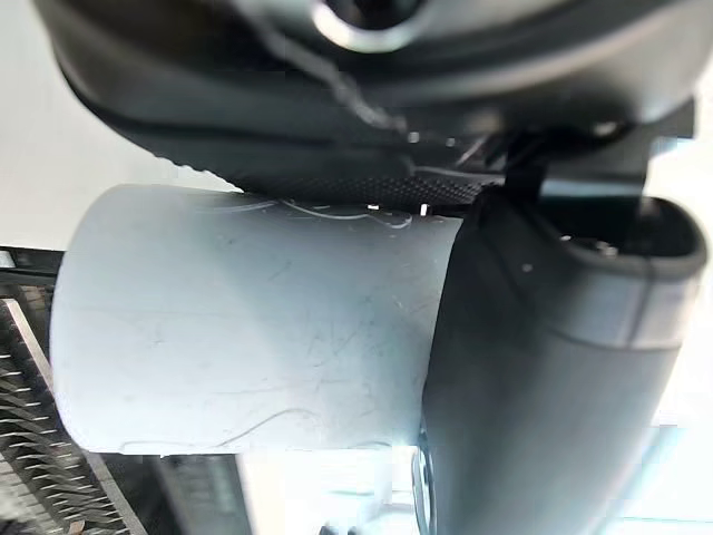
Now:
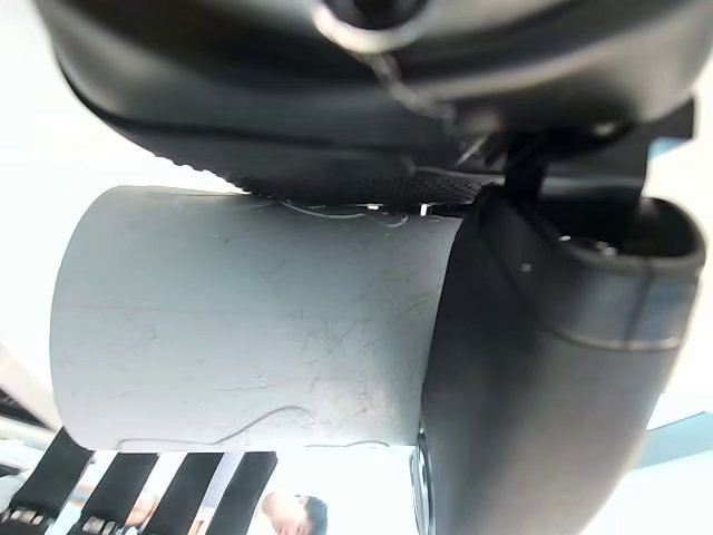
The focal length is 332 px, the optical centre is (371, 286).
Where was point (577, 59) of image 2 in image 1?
on the gripper
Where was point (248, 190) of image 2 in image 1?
on the gripper
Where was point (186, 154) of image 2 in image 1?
on the gripper
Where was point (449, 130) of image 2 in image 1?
on the gripper
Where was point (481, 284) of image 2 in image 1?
on the gripper
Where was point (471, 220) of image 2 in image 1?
on the gripper
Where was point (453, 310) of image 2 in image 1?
on the gripper
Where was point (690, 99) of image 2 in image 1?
on the gripper
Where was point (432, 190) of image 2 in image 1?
on the gripper
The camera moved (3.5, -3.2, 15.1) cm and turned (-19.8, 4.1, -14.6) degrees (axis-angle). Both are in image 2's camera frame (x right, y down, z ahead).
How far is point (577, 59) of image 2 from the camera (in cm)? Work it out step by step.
Same point in image 1: it moves with the camera, so can't triangulate
Depth ≈ 3.9 cm
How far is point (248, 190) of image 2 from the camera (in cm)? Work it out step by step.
Same point in image 1: it moves with the camera, so can't triangulate
Depth ≈ 8.0 cm
